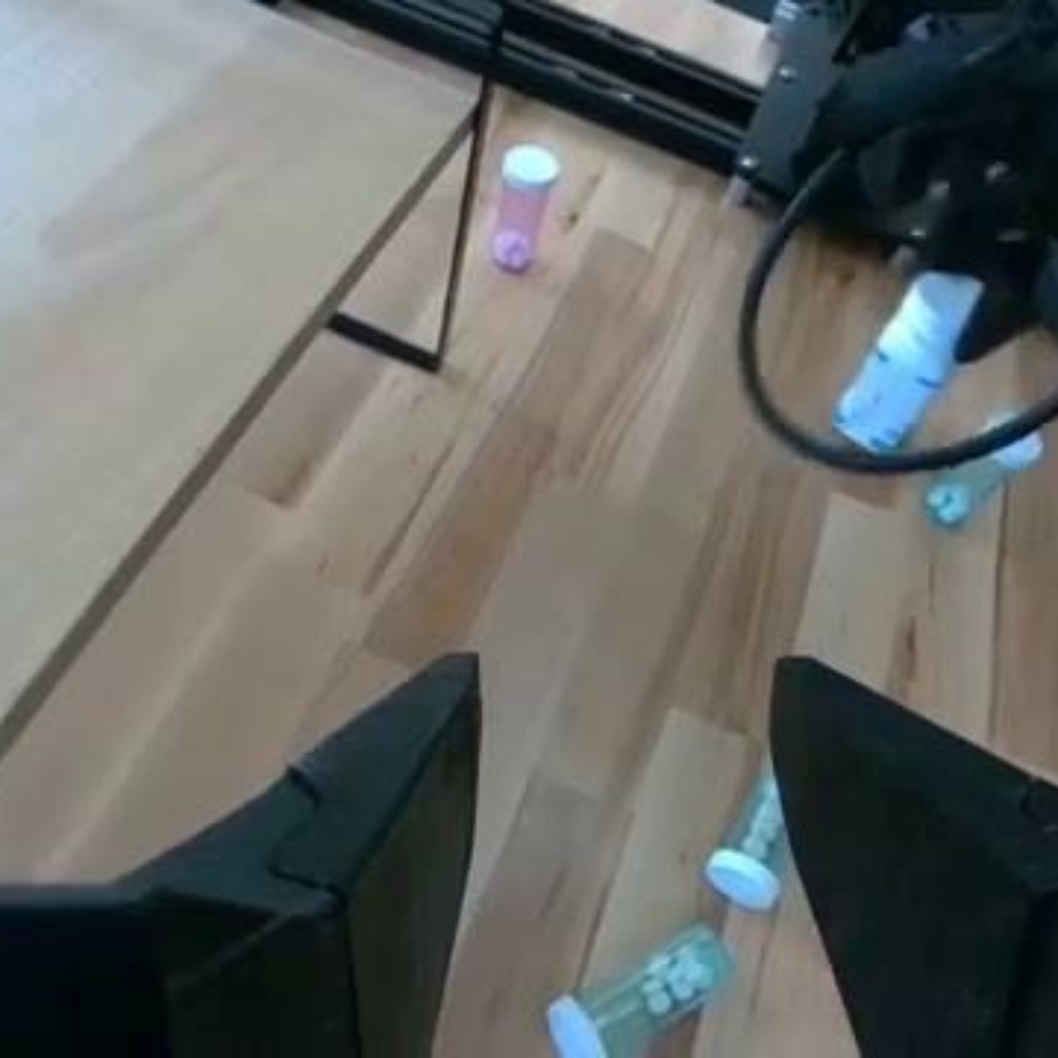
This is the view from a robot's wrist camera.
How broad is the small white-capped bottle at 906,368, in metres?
0.034
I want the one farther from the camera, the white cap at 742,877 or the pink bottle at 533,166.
pink bottle
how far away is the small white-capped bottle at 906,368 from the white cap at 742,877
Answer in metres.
0.236
